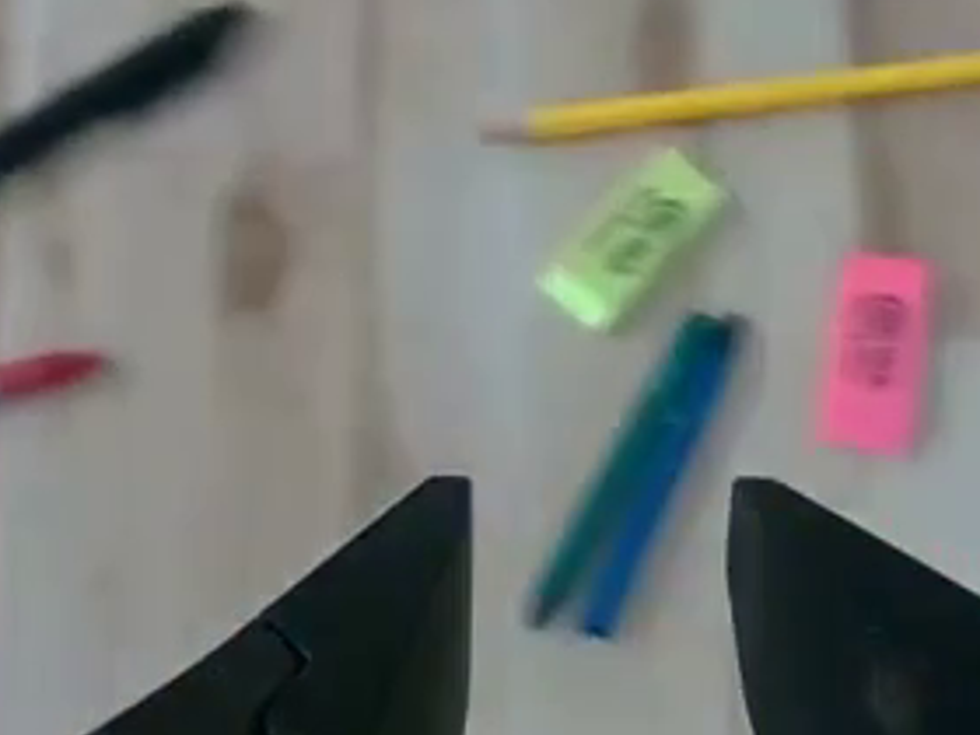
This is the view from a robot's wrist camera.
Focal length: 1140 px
To get the pink eraser near column 876, row 330 sliding away from the red crayon near column 54, row 369, which side of it do I hit, right or left, camera view?
(A) left (B) right

A

Moving the pink eraser near column 876, row 330 only sideways to close the gap with the black pen near column 176, row 54, does it go left or right?
(A) left (B) right

A

Pushing the red crayon near column 54, row 369 leftward: does that bring it nearer the image centre?
(A) yes (B) no

B

